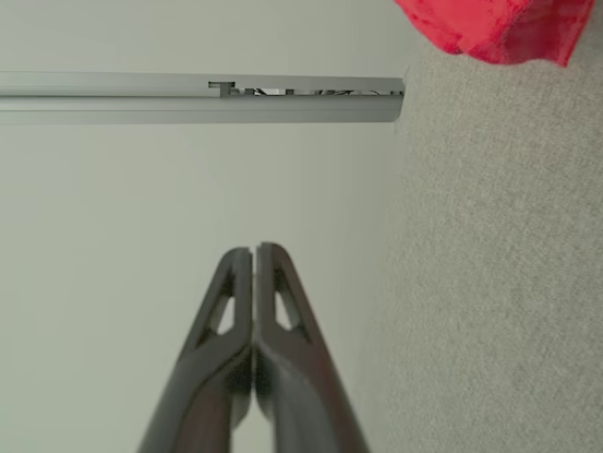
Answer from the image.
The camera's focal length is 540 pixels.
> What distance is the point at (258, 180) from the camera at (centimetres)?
76.2 centimetres
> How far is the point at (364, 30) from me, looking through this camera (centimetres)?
68.7 centimetres
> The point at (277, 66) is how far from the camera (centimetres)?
69.4 centimetres
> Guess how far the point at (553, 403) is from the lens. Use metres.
0.211 metres
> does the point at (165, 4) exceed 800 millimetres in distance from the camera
no
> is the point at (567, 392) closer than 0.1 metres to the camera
no
